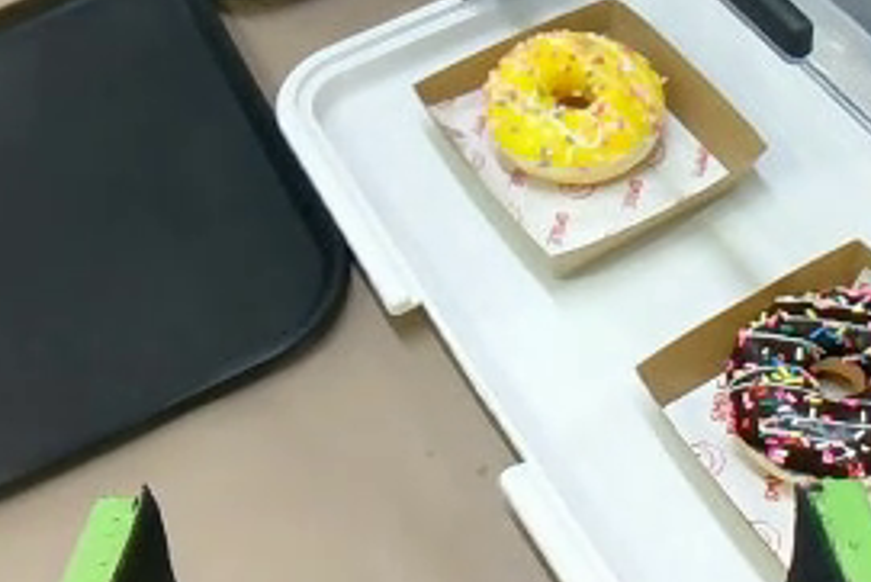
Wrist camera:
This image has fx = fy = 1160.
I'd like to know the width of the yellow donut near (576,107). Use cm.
It measures about 8.9cm.

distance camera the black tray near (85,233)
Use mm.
Close to 597mm.

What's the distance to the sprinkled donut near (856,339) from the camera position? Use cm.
It's 48.5cm away.

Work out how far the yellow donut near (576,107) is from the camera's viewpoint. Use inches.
About 23.7in from the camera.

